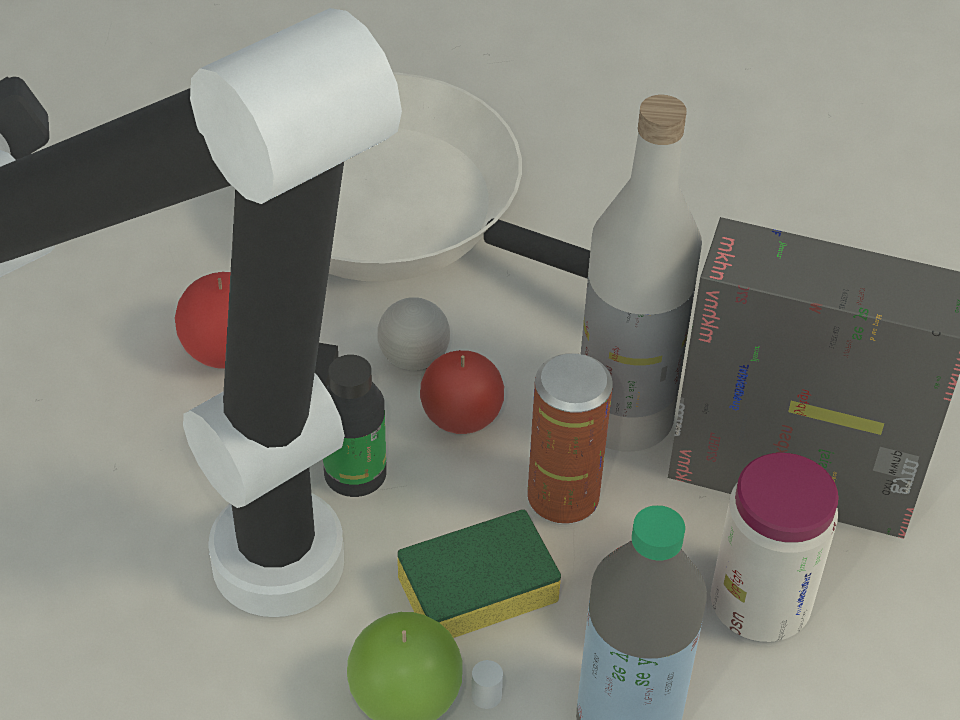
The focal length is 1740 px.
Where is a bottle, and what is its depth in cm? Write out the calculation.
Location: (644, 283)
Opposite edges: (589, 264), (695, 281)
Span in the image = √((695 − 589)² + (281 − 264)²) = 107 px
Physical span ≈ 7.4 cm
Depth = focal length × physical span ÷ span in the image = 1740 × 7.4 ÷ 107 = 120.3 cm
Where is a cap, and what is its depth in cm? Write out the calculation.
Location: (487, 684)
Opposite edges: (485, 708), (488, 660)
Span in the image = √((488 − 485)² + (708 − 660)²) = 48 px
Physical span ≈ 3.3 cm
Depth = focal length × physical span ÷ span in the image = 1740 × 3.3 ÷ 48 = 119.6 cm
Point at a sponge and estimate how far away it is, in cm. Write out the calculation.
Location: (480, 574)
Opposite edges: (408, 599), (548, 553)
Span in the image = √((548 − 408)² + (599 − 553)²) = 147 px
Physical span ≈ 10.2 cm
Depth = focal length × physical span ÷ span in the image = 1740 × 10.2 ÷ 147 = 120.7 cm
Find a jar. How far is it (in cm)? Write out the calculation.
Location: (774, 546)
Opposite edges: (722, 534), (825, 559)
Span in the image = √((825 − 722)² + (559 − 534)²) = 106 px
Physical span ≈ 6.8 cm
Depth = focal length × physical span ÷ span in the image = 1740 × 6.8 ÷ 106 = 111.6 cm
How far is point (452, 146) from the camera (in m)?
1.538
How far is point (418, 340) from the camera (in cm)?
132.5
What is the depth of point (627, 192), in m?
1.165
